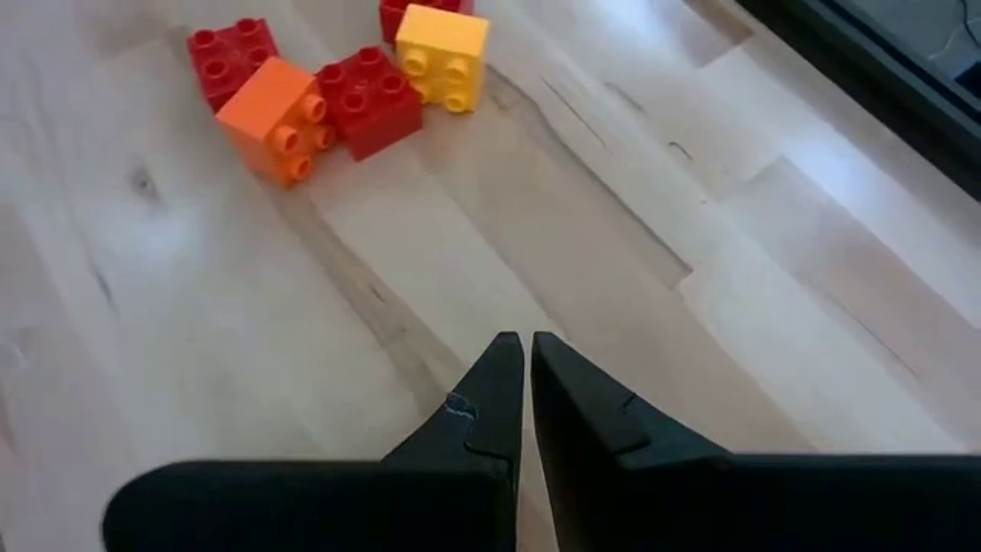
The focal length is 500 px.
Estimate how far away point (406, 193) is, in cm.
19.5
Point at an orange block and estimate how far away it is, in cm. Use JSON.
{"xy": [270, 117], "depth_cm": 16.7}
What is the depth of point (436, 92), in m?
0.204
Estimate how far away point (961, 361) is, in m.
0.185
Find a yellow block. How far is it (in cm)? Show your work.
Location: (440, 39)
Edges: (397, 49), (484, 68)
Apparent span = √((484 - 397)² + (68 - 49)²) = 89 px
Real span ≈ 3.3 cm
Depth = focal length × real span / apparent span = 500 × 3.3 / 89 = 18.5 cm
